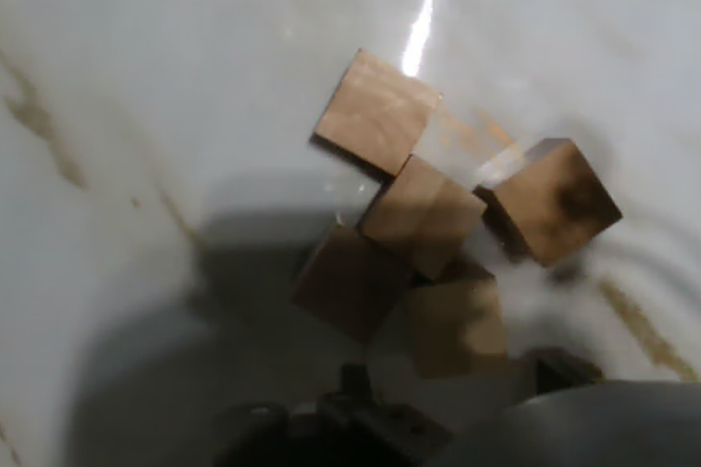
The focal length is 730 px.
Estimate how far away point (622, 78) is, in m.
0.255
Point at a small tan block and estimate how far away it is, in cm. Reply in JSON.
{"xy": [383, 104], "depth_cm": 22.7}
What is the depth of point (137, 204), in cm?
26.0
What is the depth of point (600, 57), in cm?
25.5
